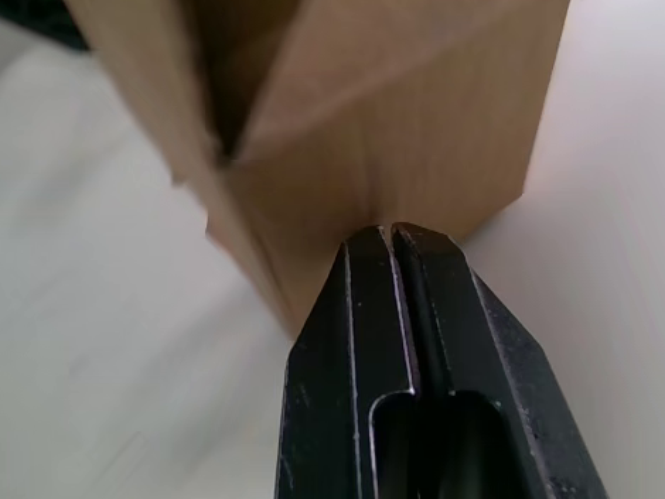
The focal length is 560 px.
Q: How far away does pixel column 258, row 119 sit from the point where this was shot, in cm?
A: Somewhere near 6.5 cm.
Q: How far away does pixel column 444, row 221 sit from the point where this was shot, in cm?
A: Somewhere near 11.0 cm.
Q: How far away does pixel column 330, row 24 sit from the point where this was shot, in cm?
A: Somewhere near 6.4 cm.
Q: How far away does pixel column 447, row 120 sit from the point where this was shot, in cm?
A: Somewhere near 8.6 cm.
